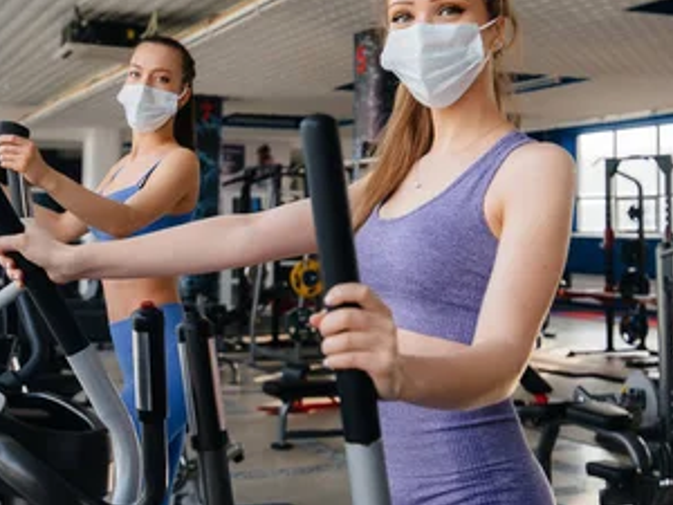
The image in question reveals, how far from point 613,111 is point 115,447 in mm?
12953

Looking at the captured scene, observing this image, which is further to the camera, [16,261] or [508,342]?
[16,261]

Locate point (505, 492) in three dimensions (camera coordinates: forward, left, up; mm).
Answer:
(1095, -183, -259)

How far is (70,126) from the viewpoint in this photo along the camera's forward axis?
14.6 m

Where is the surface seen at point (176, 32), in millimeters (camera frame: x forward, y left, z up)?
(8148, 1324, 1815)

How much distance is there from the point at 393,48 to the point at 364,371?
1.97 ft

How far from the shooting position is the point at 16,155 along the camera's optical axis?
1.51 metres

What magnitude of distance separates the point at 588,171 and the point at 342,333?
53.1 feet

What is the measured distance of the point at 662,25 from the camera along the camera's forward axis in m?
7.46

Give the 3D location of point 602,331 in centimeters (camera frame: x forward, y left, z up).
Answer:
(1242, -328, -96)

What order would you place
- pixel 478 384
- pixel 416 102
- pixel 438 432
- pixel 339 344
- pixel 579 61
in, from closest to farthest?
1. pixel 339 344
2. pixel 478 384
3. pixel 438 432
4. pixel 416 102
5. pixel 579 61

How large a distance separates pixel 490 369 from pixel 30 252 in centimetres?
58

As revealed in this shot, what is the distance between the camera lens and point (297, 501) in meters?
4.58

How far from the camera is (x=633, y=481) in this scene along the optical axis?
4012mm

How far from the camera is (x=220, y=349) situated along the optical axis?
10.1 metres

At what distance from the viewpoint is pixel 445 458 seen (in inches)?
43.5

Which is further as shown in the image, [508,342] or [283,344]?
[283,344]

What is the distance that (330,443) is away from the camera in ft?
19.3

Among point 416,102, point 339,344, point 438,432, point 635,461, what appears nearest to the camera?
point 339,344

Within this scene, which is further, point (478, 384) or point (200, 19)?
point (200, 19)

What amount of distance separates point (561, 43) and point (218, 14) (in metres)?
2.77

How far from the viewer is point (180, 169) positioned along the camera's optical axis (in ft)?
7.11

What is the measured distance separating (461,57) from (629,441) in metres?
3.23
